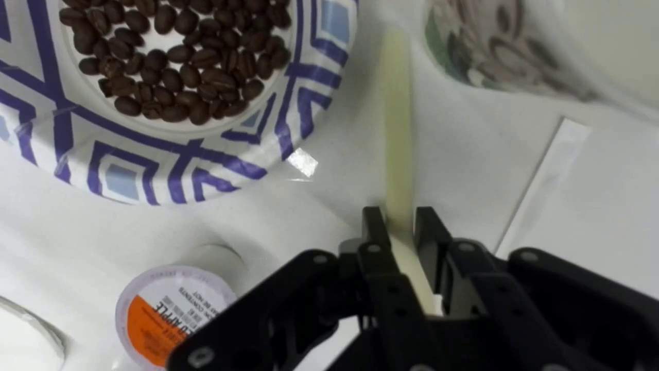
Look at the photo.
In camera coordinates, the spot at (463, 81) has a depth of 16 centimeters.
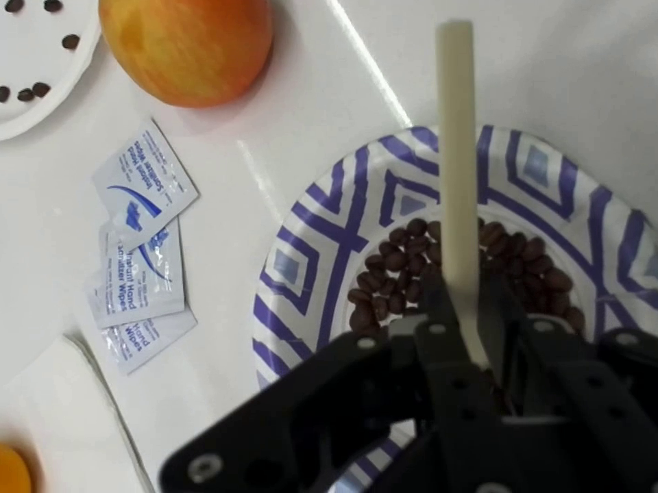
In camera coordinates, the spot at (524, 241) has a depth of 19 centimeters.
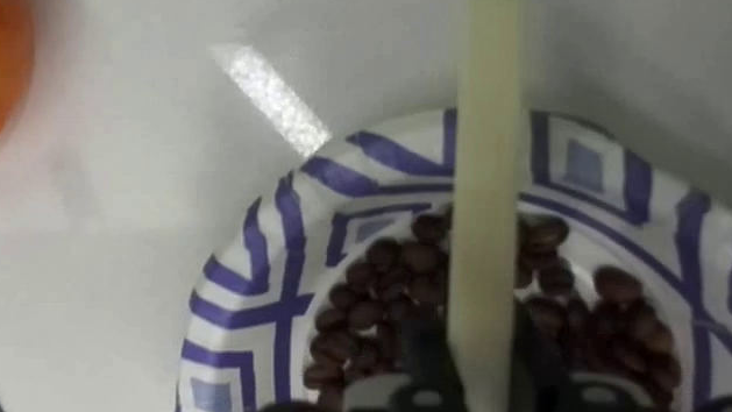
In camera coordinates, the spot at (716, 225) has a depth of 19 centimeters.
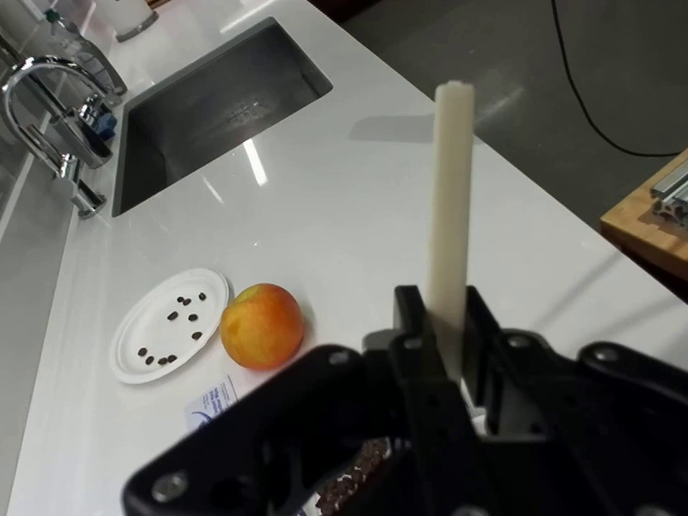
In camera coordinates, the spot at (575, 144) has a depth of 198 centimeters.
